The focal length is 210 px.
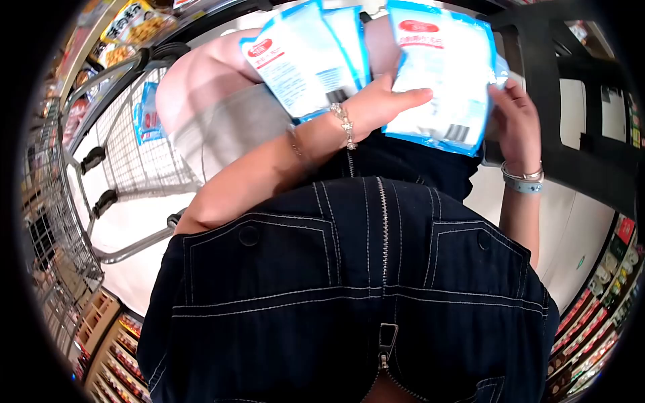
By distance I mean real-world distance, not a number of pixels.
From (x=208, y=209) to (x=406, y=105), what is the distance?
0.237 meters

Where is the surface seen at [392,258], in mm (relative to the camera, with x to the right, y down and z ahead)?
(35, 36, 123)

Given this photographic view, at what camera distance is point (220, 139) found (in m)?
0.250

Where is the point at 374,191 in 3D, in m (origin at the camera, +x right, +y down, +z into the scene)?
(0.026, -0.006, 0.140)

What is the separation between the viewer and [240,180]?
0.192m

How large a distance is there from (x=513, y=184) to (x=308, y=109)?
0.313 metres

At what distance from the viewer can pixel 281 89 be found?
0.269 meters

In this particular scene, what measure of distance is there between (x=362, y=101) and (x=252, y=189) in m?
0.143

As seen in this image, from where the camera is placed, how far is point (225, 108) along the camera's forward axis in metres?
0.233

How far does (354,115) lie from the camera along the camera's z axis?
192mm

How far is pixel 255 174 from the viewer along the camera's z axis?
0.196 meters

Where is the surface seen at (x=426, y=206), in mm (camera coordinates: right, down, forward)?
(64, 5, 137)

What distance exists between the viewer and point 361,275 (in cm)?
12.5

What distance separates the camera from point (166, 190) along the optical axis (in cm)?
53.3

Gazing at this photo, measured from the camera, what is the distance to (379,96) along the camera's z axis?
0.190m

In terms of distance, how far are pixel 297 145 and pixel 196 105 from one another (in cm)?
17.0

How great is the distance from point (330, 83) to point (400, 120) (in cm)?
11.7
